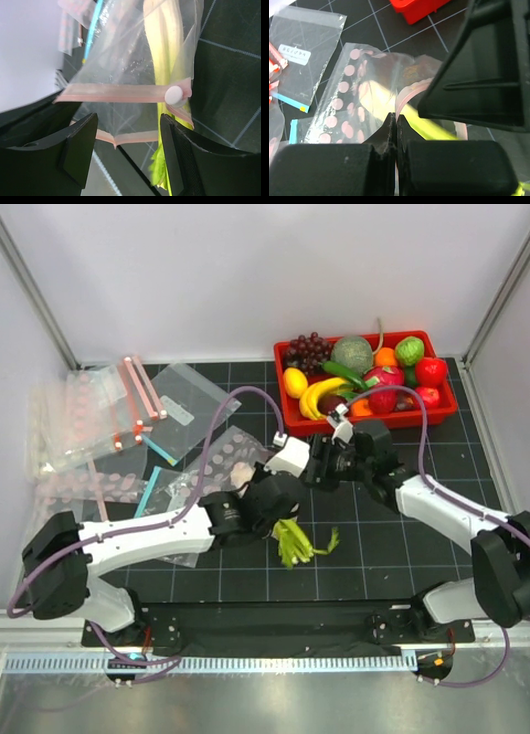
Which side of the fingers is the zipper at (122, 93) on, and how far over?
left: 0.4 centimeters

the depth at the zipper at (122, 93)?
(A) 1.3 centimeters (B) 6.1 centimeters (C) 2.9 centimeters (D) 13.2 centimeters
(D) 13.2 centimeters

